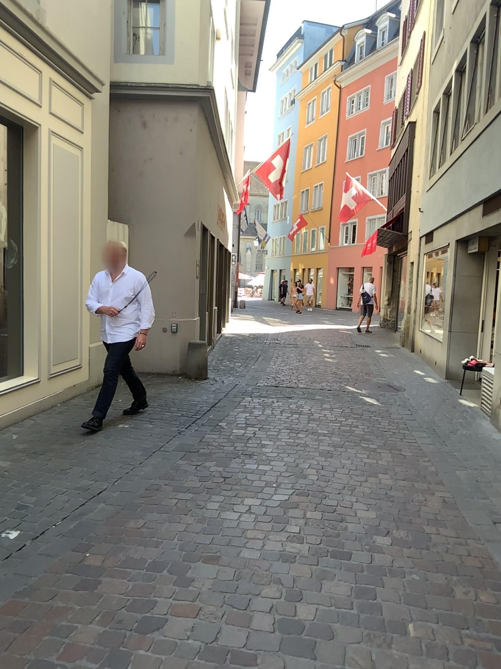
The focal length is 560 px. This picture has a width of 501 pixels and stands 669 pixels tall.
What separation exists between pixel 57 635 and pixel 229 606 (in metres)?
0.70

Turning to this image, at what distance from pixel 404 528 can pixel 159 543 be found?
143 centimetres

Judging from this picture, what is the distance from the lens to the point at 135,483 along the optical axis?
385cm

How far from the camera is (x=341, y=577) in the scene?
2676mm

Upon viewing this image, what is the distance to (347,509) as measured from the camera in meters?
3.50

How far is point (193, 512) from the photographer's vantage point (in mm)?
3381

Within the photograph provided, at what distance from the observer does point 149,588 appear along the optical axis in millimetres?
2521

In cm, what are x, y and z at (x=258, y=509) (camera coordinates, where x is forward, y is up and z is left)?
(344, -109, -4)

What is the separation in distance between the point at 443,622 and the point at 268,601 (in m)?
0.75

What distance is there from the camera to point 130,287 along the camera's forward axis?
4.91 metres

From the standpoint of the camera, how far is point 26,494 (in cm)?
358

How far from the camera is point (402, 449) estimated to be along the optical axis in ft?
16.1

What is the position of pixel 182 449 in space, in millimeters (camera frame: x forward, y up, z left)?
(4641, -973, 574)

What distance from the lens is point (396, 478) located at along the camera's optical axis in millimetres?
4152

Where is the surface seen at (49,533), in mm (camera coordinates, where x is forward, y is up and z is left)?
(3070, -1104, 1113)
